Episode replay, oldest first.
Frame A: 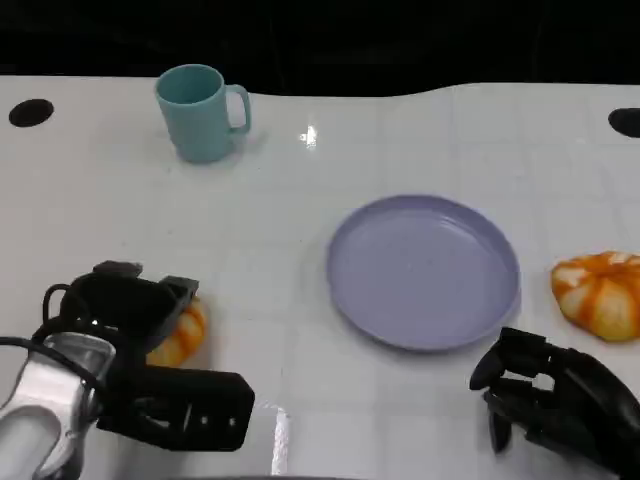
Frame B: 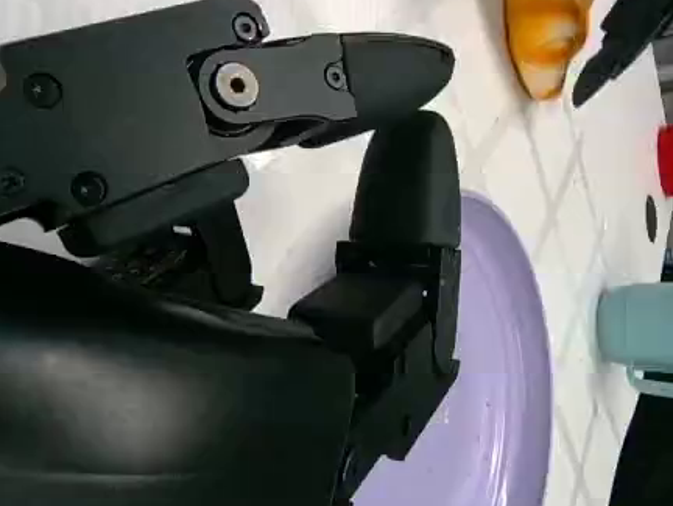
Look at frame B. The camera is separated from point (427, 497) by 11 inches.
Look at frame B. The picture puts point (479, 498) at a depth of 12 inches.
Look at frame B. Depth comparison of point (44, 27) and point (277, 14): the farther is point (277, 14).
